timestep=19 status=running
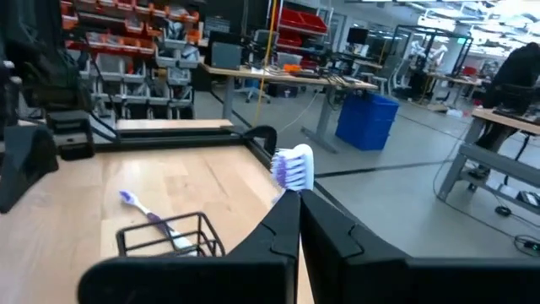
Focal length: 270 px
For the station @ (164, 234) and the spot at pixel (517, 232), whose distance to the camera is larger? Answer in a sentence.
The more distant is the spot at pixel (517, 232).
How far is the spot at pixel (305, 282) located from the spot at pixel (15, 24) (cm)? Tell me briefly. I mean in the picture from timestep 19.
Around 47 cm.
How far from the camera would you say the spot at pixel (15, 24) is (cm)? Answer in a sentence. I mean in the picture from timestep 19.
That's 33 cm.
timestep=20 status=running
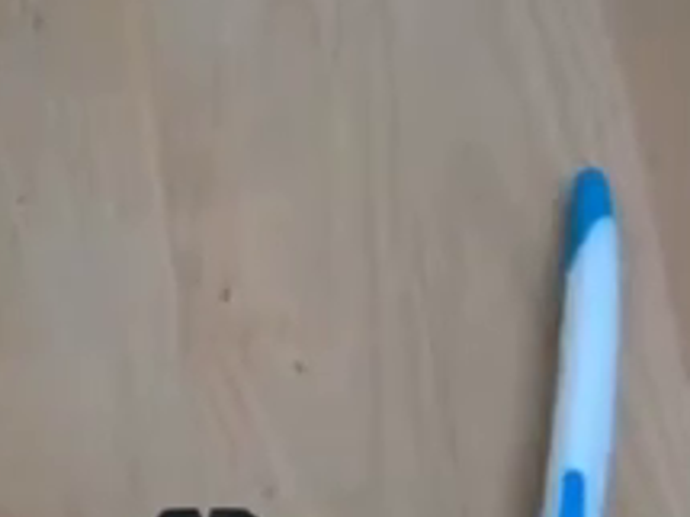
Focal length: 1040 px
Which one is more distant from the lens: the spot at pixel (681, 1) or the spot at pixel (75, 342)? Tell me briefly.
the spot at pixel (681, 1)
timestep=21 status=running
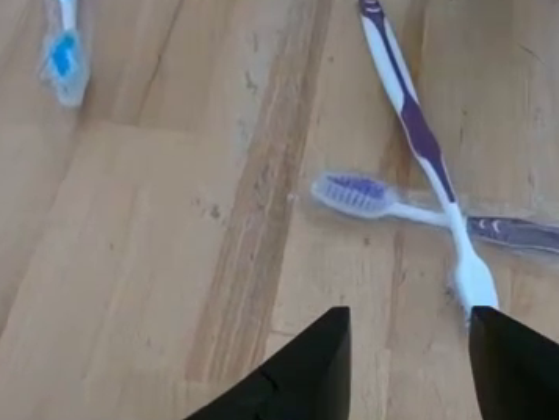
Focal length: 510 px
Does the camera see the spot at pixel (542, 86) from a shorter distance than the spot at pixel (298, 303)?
No
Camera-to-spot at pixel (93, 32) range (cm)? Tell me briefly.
Around 26 cm.
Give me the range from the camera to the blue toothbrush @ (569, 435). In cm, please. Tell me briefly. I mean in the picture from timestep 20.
19 cm.
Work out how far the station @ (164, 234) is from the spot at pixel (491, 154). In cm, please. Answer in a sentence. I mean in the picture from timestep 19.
That's roughly 243 cm.
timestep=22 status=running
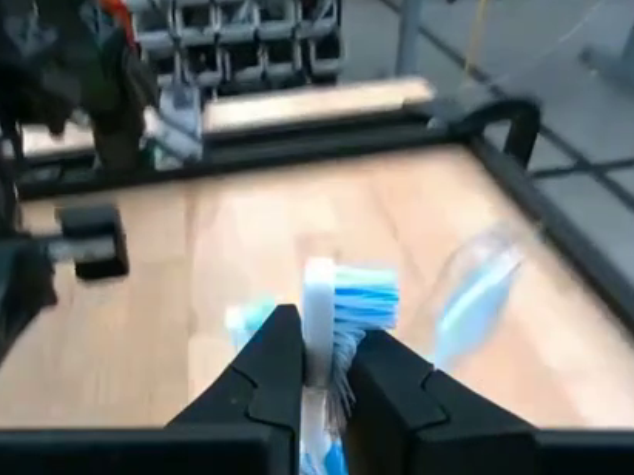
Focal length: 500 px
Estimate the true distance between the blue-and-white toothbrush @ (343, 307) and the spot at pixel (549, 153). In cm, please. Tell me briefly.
Estimated: 225 cm.
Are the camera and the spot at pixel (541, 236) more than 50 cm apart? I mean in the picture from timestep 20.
No
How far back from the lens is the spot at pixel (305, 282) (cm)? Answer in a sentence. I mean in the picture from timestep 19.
It's 33 cm away.
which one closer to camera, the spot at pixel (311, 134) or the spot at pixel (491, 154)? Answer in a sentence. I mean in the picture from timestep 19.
The closer one is the spot at pixel (491, 154).
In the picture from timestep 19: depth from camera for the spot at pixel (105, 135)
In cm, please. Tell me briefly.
Roughly 53 cm from the viewpoint.
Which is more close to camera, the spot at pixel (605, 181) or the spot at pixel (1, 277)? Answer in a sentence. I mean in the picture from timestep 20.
The spot at pixel (1, 277) sits closer.
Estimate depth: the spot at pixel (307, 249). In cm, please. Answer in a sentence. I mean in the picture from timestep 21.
I'd estimate 20 cm.
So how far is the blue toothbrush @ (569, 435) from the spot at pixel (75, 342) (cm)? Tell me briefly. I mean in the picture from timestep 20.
Looks like 9 cm.
